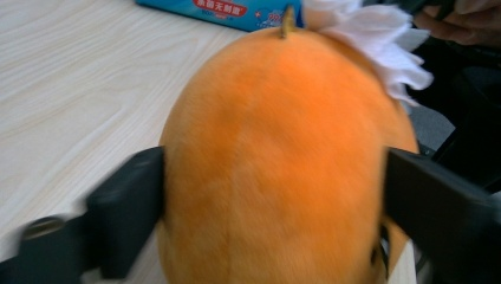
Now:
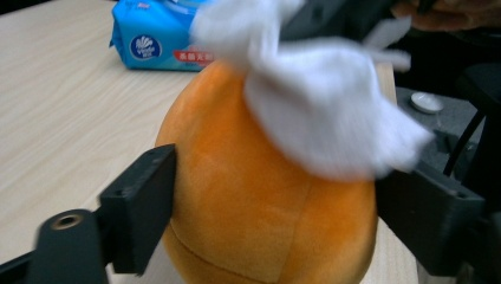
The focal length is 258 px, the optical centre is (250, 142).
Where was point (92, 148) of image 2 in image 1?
[101, 77]
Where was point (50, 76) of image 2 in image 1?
out of view
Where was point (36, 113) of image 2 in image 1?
[31, 27]
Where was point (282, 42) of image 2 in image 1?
moved
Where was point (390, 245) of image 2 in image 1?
hidden
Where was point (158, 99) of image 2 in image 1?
[172, 42]
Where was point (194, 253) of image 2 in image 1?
moved
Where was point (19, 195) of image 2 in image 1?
[20, 111]
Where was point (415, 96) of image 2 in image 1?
hidden
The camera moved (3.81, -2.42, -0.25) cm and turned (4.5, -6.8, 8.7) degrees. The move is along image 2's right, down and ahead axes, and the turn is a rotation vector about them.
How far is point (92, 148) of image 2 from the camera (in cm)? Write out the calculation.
Match in image 1: (101, 77)
Lens distortion: small
Without the rotation = (101, 77) rotated by (-4.5, 6.8, -8.7) degrees = (135, 121)
Disparity in x = 135 - 92 = 43 px
Pixels from centre = 135 - 250 = -115 px
Depth = (focal length * move right - pixels from centre * move ahead) / disparity = (258 * 3.81 - (-115) * (-0.25)) / 43 = (982.98 - 28.75) / 43 = 954.23 / 43 = 22.2 cm
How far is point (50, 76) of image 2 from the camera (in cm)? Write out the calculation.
Match in image 1: out of view, so can't triangulate
Depth ≈ 29.4 cm
